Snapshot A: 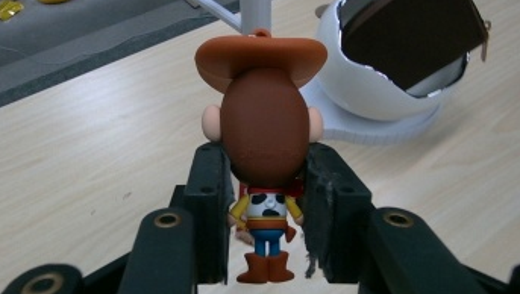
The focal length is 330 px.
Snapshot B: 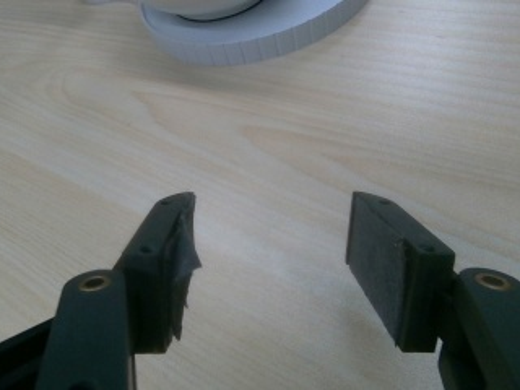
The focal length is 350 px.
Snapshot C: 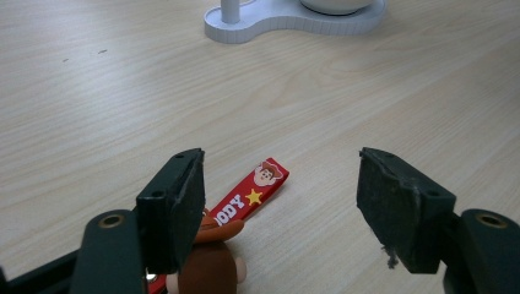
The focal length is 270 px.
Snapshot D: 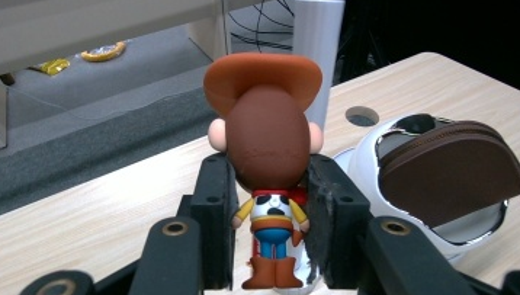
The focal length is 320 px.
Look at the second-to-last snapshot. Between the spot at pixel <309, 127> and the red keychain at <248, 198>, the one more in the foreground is the red keychain at <248, 198>.
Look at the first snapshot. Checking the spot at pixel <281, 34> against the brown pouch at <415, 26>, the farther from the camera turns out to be the spot at pixel <281, 34>.
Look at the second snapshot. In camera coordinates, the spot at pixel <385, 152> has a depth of 16 centimeters.
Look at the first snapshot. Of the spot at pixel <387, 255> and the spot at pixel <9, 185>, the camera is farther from the spot at pixel <9, 185>.
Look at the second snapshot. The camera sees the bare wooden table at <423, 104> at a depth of 17 centimeters.
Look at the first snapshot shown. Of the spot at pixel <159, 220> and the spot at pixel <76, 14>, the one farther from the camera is the spot at pixel <76, 14>.
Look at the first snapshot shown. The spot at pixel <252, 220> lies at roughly 9 centimeters from the camera.
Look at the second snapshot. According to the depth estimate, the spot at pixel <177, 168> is 18 centimeters from the camera.
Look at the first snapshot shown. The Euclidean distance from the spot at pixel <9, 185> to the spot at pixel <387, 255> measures 37 centimeters.
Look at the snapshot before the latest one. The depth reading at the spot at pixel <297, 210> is 17 centimeters.
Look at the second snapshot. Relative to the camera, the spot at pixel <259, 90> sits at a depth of 20 centimeters.
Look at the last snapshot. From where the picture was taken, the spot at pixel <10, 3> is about 117 centimeters away.
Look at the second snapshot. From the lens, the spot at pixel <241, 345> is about 13 centimeters away.
